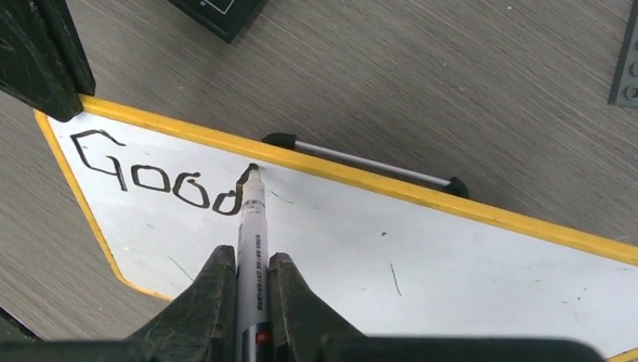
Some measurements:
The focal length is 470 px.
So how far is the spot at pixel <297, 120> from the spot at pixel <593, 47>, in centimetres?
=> 21.5
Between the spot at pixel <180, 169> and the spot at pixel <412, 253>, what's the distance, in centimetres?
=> 11.3
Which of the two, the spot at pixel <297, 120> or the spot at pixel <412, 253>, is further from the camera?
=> spot at pixel <297, 120>
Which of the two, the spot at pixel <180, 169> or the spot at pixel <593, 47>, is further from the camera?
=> spot at pixel <593, 47>
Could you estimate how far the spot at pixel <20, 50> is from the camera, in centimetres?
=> 15.6
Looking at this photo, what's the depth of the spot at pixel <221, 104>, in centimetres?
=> 36.6
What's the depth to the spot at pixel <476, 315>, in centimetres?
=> 25.8
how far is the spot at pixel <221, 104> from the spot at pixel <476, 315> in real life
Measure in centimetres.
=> 23.4
